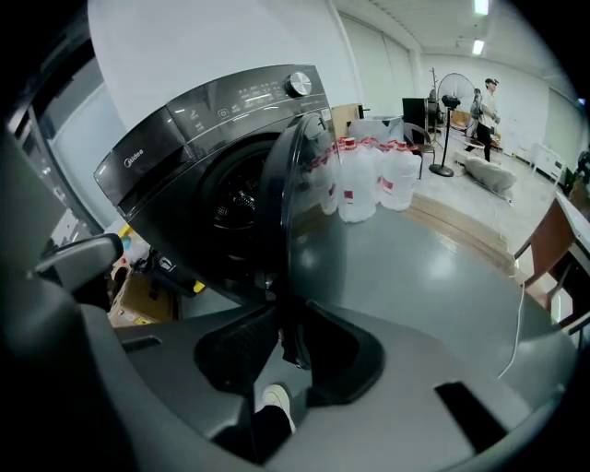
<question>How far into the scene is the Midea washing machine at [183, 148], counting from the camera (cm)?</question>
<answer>19.8 centimeters</answer>
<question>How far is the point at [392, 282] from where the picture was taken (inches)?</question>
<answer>24.1 inches</answer>
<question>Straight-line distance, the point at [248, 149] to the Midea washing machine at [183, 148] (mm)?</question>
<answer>132 millimeters</answer>
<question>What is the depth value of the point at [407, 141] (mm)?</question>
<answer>1323 millimeters</answer>
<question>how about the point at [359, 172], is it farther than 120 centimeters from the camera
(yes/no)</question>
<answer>No</answer>
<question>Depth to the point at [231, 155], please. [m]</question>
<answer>0.256 meters</answer>
